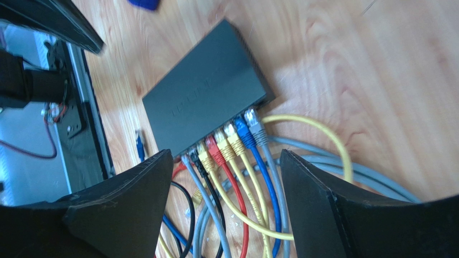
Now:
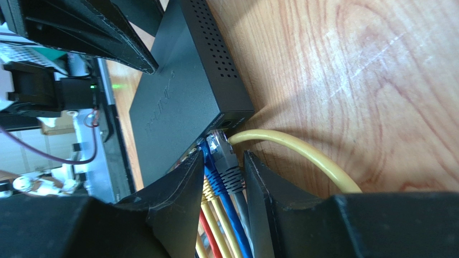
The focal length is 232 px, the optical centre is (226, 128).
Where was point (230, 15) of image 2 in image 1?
[256, 45]
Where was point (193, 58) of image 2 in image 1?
[240, 67]
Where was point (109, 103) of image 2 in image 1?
[83, 100]
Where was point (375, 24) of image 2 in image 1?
[342, 64]
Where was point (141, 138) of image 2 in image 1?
[162, 123]
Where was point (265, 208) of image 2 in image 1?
on the gripper
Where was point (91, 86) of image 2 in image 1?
[65, 81]
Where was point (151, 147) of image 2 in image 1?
[177, 129]
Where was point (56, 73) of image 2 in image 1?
[24, 63]
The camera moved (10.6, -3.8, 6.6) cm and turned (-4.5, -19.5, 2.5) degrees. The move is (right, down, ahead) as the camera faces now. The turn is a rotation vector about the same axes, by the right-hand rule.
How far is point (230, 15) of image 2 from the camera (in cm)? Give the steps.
Match in image 1: (256, 45)
Lens distortion: small
With the camera's turn undone = (256, 45) rotated by (4.5, 19.5, -2.5) degrees = (341, 10)
Parallax in x = 341 - 230 = 111 px
Pixels from centre = 341 - 226 = 115 px
Depth = (focal length · move right - pixels from centre · move ahead) / parallax = (232 · 10.6 - 115 · 6.6) / 111 = (2459.2 - 759) / 111 = 1700.2 / 111 = 15.3 cm
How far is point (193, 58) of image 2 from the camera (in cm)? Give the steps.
Match in image 1: (240, 67)
Lens distortion: small
With the camera's turn undone = (240, 67) rotated by (4.5, 19.5, -2.5) degrees = (322, 38)
Parallax in x = 322 - 193 = 129 px
Pixels from centre = 322 - 226 = 96 px
Depth = (focal length · move right - pixels from centre · move ahead) / parallax = (232 · 10.6 - 96 · 6.6) / 129 = (2459.2 - 633.6) / 129 = 1825.6 / 129 = 14.2 cm
